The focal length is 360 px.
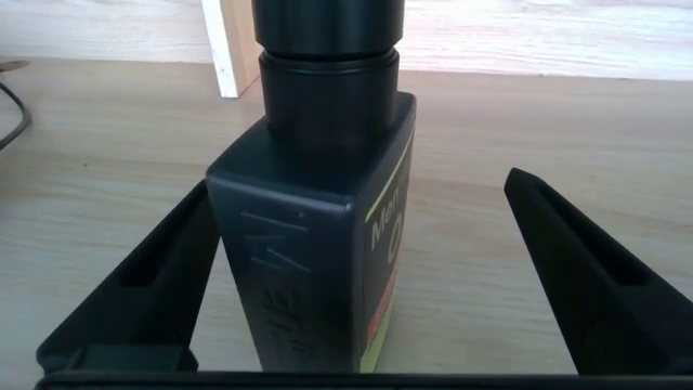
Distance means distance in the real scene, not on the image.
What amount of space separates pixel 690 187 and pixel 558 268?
8.30 inches

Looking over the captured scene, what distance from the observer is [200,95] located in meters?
0.345

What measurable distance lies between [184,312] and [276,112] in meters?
0.052

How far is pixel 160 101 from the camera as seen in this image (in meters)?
0.336

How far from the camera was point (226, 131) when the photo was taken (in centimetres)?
28.8

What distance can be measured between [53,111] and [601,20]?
53.0 centimetres

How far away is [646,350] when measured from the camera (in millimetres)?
65

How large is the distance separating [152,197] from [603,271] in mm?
230

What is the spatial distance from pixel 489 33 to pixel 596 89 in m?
0.118

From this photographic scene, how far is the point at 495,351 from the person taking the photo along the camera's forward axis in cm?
14.4

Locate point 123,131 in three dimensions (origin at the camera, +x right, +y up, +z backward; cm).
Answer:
(-18.2, 5.4, -29.2)

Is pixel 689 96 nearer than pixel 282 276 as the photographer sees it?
No

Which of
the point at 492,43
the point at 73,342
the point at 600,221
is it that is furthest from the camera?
the point at 492,43

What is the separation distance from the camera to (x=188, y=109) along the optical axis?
0.319 meters

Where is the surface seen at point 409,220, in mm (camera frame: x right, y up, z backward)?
(38, -14, -205)

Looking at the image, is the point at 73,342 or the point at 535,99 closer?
the point at 73,342

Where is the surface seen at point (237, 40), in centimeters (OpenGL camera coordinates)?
(-10.2, 15.0, -33.7)

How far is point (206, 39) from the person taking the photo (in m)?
0.404

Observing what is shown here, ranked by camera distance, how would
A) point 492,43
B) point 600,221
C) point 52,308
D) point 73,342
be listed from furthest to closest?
point 492,43, point 600,221, point 52,308, point 73,342

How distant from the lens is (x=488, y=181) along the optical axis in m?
0.233

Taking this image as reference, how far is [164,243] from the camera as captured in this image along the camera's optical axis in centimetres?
8.6

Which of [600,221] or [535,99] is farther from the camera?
[535,99]

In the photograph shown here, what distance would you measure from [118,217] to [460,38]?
1.144ft
